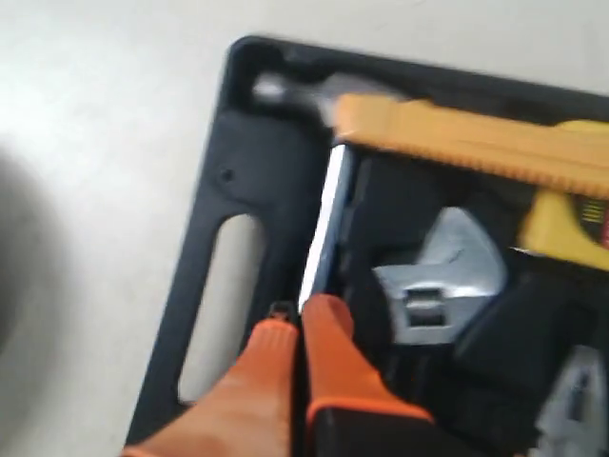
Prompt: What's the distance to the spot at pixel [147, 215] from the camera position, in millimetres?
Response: 240 millimetres

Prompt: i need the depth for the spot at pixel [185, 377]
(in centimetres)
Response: 22.9 centimetres

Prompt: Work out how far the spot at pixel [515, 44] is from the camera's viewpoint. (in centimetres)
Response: 21.5 centimetres

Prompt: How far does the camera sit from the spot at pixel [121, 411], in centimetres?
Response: 23.7 centimetres

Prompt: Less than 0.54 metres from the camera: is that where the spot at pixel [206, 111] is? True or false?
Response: true

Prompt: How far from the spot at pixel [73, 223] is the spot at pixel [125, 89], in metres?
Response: 0.075 metres

